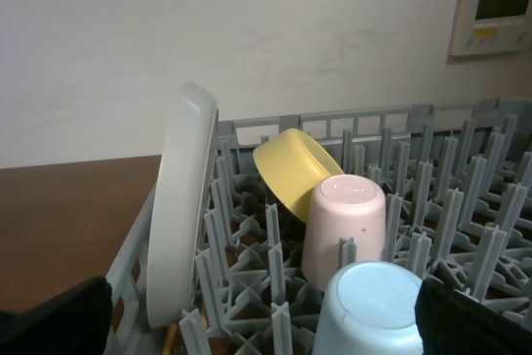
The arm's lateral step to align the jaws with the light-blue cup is 2 inches to the right.
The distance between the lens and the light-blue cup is 6 inches.
